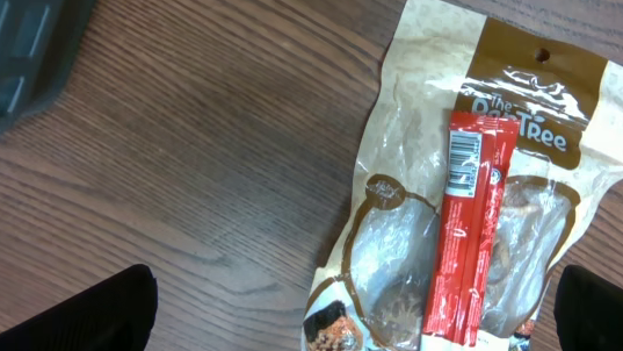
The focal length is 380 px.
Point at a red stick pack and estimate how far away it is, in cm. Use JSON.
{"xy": [482, 134], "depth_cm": 18.6}
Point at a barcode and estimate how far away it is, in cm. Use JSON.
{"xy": [463, 164], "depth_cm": 18.9}
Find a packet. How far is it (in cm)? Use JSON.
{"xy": [466, 64], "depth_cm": 19.7}
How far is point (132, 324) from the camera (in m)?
0.086
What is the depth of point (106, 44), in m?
0.218
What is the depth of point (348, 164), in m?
0.228
